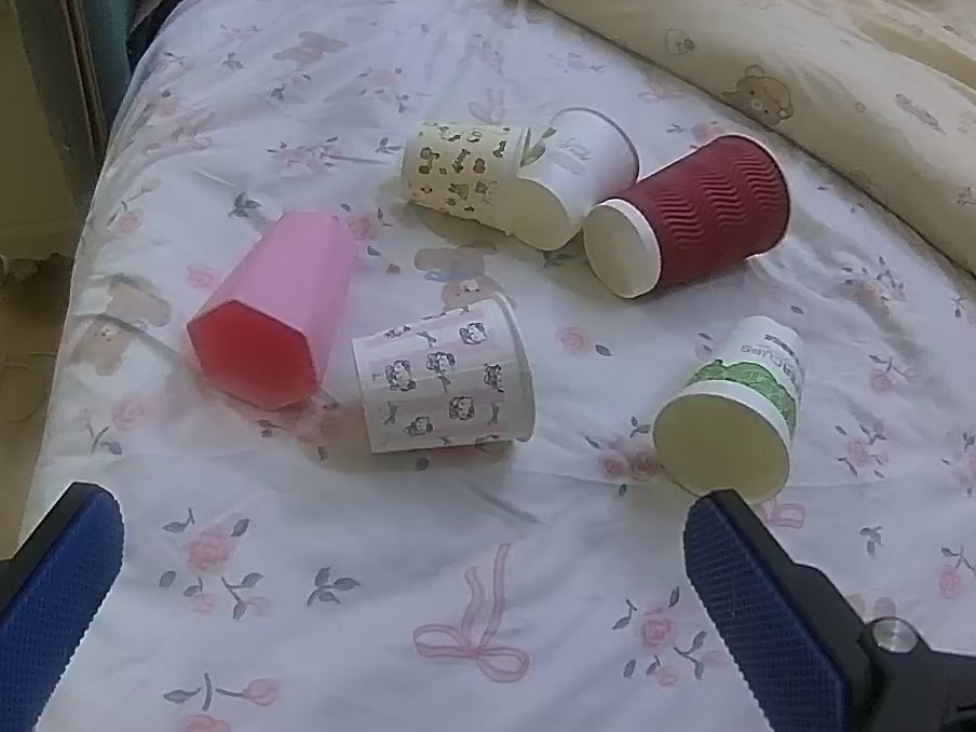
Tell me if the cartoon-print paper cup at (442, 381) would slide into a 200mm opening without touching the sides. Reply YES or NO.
YES
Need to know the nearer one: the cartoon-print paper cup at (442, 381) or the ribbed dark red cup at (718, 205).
Closer: the cartoon-print paper cup
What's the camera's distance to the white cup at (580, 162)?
Looks like 0.385m.
